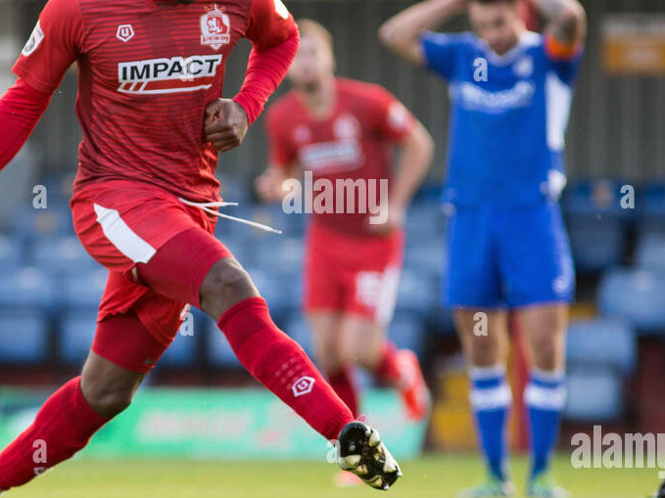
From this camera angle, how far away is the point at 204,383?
1445 cm

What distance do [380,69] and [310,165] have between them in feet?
33.0

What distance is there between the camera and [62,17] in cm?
507

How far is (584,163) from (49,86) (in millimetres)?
14942

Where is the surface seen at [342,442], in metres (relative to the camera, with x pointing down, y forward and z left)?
(0.56, 4.54, -0.03)

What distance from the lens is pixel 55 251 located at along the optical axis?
15590 millimetres

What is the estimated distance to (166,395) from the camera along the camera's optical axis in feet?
44.1

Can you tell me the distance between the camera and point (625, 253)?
53.0 feet

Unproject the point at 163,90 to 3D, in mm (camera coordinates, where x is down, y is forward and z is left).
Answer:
(-525, 5151, 560)

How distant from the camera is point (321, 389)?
4.70 m

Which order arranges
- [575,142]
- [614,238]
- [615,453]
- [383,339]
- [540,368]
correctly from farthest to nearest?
[575,142] > [614,238] > [615,453] > [383,339] > [540,368]

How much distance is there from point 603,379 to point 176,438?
3608mm

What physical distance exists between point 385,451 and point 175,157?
1298mm

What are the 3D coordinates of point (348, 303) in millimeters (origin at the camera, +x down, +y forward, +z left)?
(351, 9970, -100)

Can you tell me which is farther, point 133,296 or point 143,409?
point 143,409

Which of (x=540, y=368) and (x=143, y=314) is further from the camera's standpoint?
(x=540, y=368)

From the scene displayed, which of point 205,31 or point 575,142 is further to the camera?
point 575,142

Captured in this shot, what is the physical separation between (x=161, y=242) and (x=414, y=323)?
880 cm

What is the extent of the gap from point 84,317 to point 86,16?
9320mm

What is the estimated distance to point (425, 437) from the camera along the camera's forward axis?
13.4m

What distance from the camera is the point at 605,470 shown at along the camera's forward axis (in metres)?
11.7

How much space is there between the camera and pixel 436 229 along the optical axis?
52.8ft

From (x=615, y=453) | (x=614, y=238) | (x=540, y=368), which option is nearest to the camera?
(x=540, y=368)
